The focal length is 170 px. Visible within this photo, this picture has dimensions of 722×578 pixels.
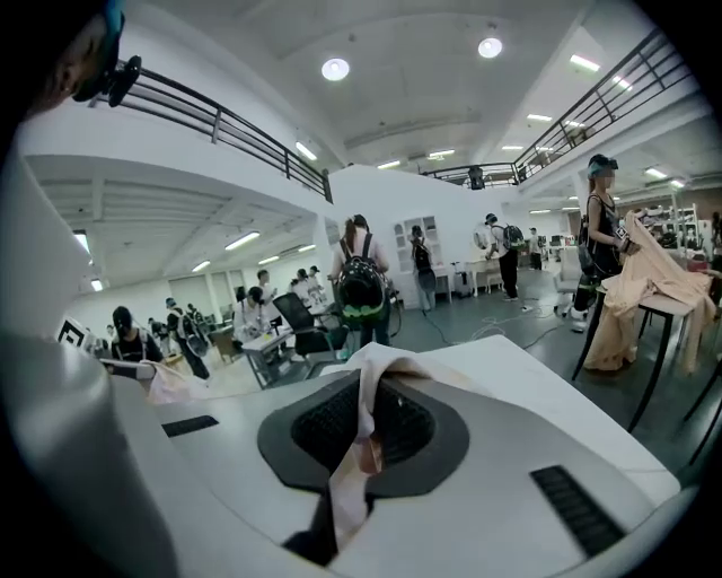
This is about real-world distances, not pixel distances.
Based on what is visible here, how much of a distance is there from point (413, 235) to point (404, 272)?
941mm

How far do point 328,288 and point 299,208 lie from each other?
1636 millimetres

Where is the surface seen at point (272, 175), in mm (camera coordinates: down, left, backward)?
(-1650, 1426, -2028)

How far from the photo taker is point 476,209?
331.7 centimetres

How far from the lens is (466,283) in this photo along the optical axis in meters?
3.33

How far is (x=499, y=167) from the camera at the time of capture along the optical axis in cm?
433.7

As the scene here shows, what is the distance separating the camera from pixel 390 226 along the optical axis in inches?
143.41

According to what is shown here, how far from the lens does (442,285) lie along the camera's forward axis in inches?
142.63

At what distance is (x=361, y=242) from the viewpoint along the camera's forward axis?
50.68 inches

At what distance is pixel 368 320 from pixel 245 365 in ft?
9.97

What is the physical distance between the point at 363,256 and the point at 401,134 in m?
6.80

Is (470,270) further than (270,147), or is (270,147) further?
(470,270)

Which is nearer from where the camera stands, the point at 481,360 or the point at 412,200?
the point at 481,360

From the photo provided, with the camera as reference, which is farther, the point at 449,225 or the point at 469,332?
the point at 449,225

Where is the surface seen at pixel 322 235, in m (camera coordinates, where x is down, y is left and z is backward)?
(-1.091, 0.985, -3.348)

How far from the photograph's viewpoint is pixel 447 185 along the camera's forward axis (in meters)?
3.31

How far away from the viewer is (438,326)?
2.39m

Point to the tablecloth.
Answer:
(361, 440)
